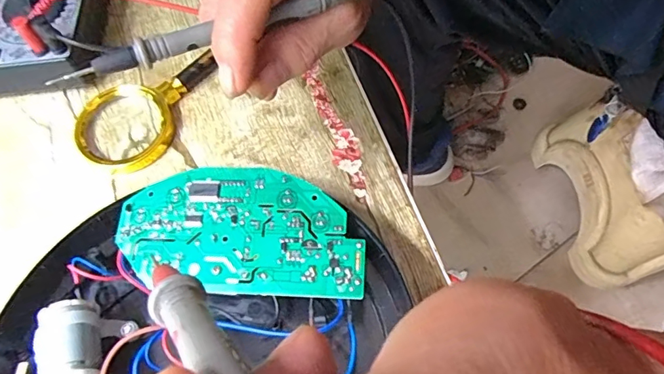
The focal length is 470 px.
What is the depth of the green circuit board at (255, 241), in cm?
27.3
